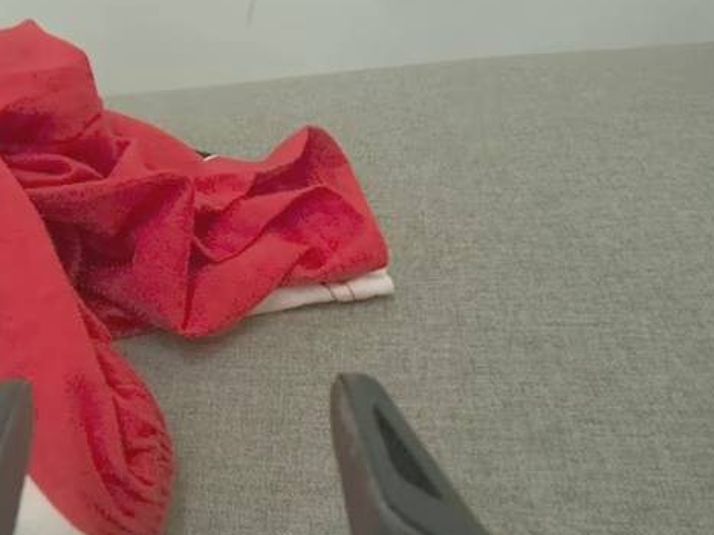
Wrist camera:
How far apart, point to point, are pixel (x=219, y=413) and pixel (x=329, y=100)? Answer in cm.
Answer: 22.1
Tell which is farther away: pixel (x=329, y=100) or pixel (x=493, y=289).
Answer: pixel (x=329, y=100)
Tell me the distance from the camera to pixel (x=629, y=110). Answer in cm.
Answer: 33.8
Q: distance between pixel (x=476, y=373) and pixel (x=434, y=488)? Answer in cm.
Answer: 11.4
Depth reading at pixel (x=434, y=488)? Answer in cm.
Answer: 9.0
